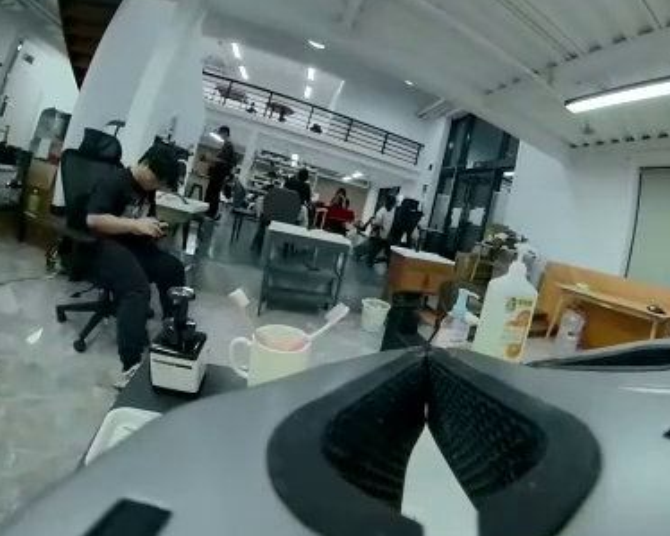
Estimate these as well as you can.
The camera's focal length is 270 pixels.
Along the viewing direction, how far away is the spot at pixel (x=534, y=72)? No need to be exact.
Roughly 1.7 m from the viewpoint.
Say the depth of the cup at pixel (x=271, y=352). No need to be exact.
0.4 m.
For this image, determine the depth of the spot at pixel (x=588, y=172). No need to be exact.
Roughly 2.6 m from the viewpoint.
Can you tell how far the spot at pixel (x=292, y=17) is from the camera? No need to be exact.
Roughly 2.0 m.
